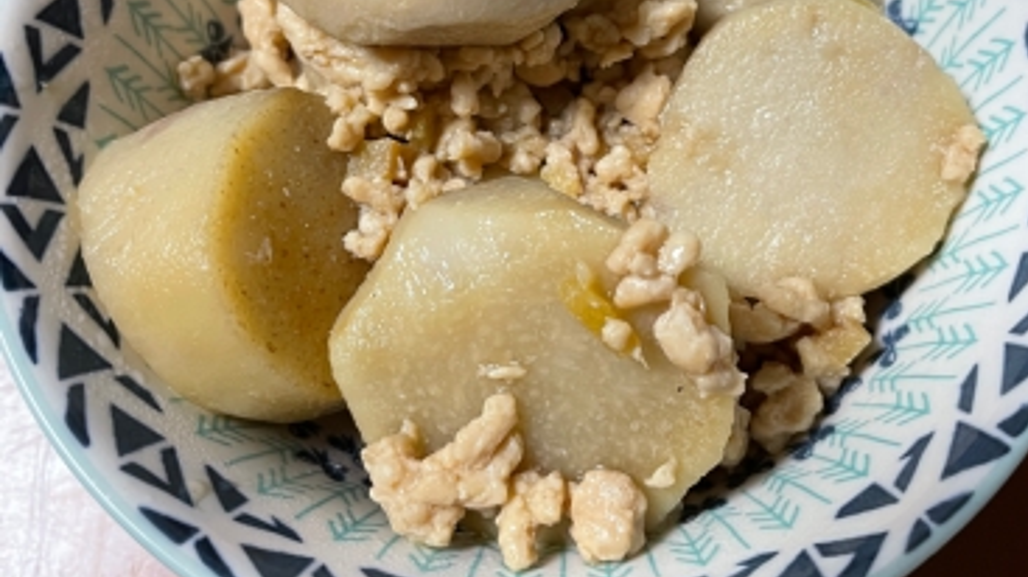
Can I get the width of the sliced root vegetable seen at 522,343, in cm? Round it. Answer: 5
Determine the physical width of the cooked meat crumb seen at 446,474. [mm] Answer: 12
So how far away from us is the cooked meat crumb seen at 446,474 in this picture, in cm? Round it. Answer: 22
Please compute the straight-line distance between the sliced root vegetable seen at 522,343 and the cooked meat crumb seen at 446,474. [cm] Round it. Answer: 2
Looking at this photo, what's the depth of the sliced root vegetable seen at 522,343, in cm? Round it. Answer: 22
